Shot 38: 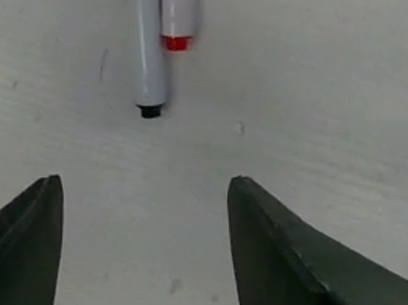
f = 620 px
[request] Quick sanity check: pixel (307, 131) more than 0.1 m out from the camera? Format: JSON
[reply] {"value": true}
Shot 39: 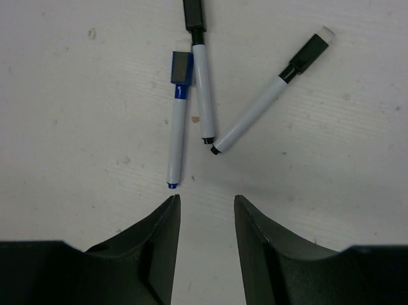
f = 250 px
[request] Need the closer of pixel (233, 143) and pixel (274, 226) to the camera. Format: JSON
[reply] {"value": "pixel (274, 226)"}
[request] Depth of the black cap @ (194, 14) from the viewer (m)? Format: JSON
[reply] {"value_m": 0.168}
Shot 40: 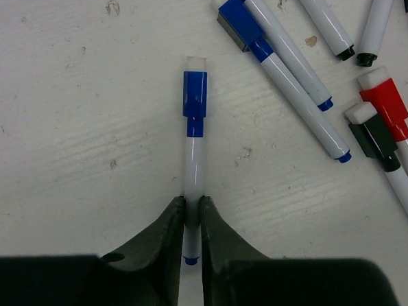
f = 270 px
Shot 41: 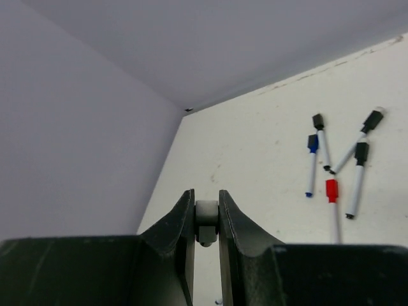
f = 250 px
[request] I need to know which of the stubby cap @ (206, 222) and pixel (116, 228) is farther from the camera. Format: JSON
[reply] {"value": "pixel (116, 228)"}
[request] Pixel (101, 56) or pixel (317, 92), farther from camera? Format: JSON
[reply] {"value": "pixel (101, 56)"}
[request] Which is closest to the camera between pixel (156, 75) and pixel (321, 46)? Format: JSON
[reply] {"value": "pixel (321, 46)"}
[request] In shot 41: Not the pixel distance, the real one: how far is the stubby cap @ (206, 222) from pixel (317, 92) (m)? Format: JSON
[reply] {"value_m": 0.412}
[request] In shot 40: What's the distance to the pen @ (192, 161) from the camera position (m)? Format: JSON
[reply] {"value_m": 0.145}
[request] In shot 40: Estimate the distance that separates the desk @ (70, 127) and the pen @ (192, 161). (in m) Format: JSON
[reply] {"value_m": 0.069}
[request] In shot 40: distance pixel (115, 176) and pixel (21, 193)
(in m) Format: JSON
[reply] {"value_m": 0.053}
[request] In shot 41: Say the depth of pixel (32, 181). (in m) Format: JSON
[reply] {"value_m": 0.659}
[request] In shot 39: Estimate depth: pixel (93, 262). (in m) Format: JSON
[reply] {"value_m": 0.042}
